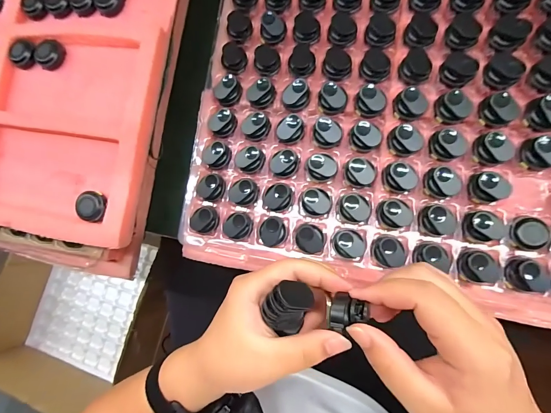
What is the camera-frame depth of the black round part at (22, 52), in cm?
32.4
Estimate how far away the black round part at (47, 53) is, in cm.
31.8
